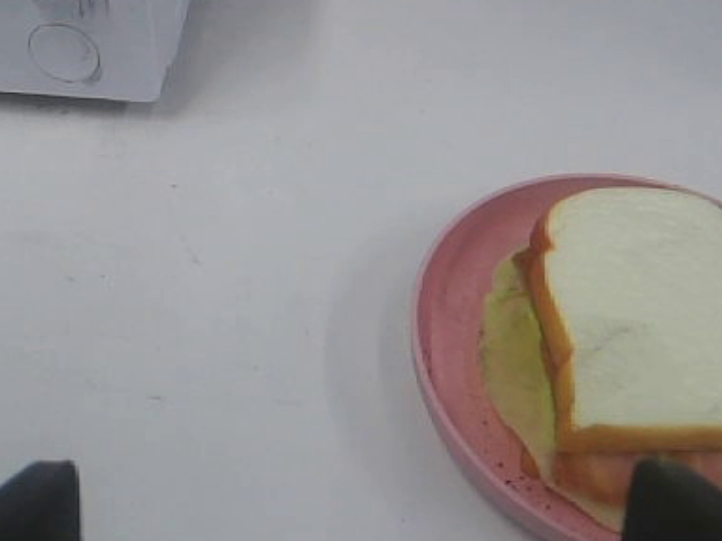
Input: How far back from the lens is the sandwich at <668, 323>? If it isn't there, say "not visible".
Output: 15.6 inches
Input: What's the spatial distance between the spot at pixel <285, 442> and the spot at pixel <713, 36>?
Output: 16.3 inches
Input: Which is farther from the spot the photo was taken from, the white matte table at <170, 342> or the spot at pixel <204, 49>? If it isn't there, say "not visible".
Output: the spot at pixel <204, 49>
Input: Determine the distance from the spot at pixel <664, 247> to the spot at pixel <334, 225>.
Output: 6.5 inches
